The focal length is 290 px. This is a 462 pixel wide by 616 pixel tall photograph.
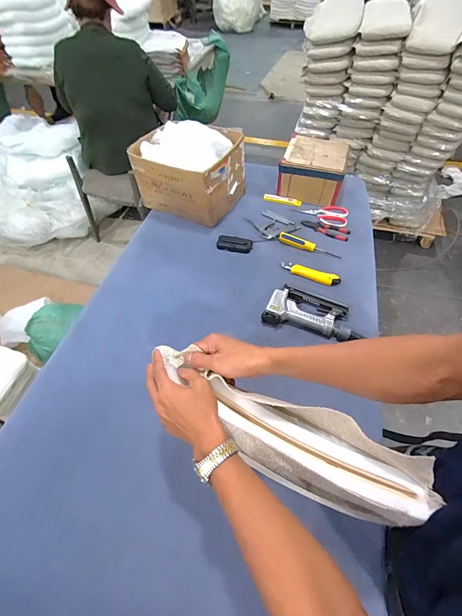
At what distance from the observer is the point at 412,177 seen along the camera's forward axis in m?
1.67

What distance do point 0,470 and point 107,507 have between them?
8.84 inches

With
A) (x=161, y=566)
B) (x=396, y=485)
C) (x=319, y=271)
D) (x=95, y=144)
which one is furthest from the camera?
(x=95, y=144)

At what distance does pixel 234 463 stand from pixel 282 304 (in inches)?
17.99

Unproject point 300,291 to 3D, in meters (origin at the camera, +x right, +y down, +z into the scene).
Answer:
(0.187, -0.045, 0.788)

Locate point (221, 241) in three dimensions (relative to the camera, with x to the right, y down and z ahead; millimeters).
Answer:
(-30, -210, 928)

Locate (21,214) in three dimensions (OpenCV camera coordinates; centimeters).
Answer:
(-132.5, -58.8, 185.4)

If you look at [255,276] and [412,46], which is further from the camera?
[412,46]

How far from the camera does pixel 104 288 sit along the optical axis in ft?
2.71

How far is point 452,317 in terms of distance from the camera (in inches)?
66.48

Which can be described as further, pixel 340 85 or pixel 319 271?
pixel 340 85

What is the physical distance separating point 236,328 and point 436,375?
1.610 feet

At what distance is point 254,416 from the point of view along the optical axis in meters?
0.42

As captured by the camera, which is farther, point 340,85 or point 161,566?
point 340,85

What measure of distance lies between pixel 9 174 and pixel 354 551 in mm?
2558

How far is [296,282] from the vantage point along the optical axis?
0.85m

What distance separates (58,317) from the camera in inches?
47.63

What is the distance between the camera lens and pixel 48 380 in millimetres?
676

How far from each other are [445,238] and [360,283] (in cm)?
168.8

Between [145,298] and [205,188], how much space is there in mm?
366

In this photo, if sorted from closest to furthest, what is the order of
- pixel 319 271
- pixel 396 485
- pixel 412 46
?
pixel 396 485, pixel 319 271, pixel 412 46

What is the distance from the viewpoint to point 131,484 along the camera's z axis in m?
0.66

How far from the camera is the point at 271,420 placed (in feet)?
1.34
